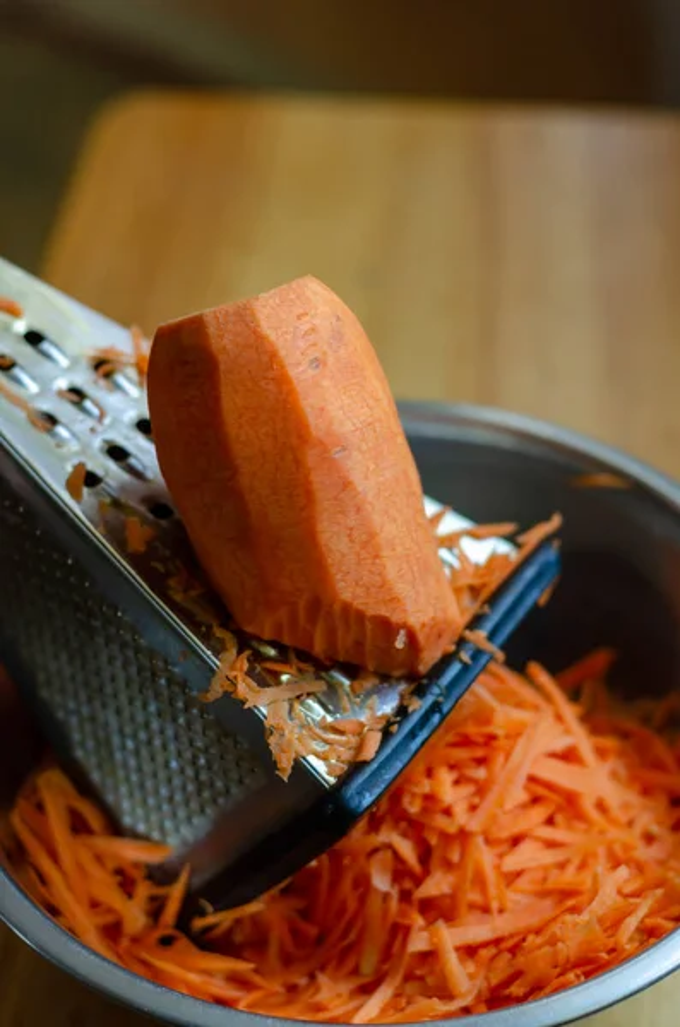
length of the carrot at (302,480) ... 10 centimetres
the carrot at (302,480) distance to camera ... 41 centimetres
gripper opening for the carrot at (302,480) ... 6 centimetres
